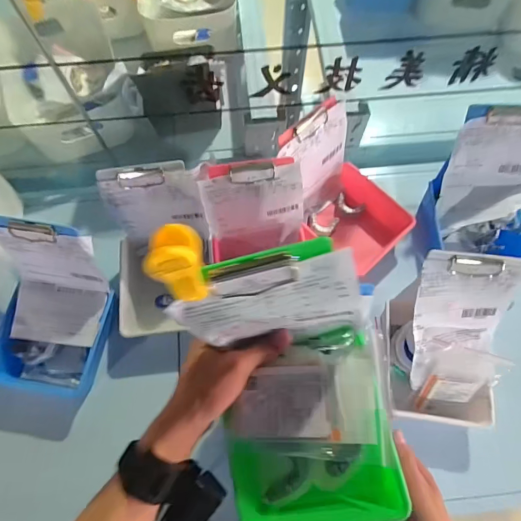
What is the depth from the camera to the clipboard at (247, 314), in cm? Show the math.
Edges: (170, 317), (355, 269)
Real span parallel to the image plane ≈ 15.8 cm
Span in pixels = √((355 - 170)² + (317 - 269)²) = 191 px
Focal length ≈ 370 px
Distance = focal length × real span / span in pixels = 370 × 15.8 / 191 = 30.6 cm
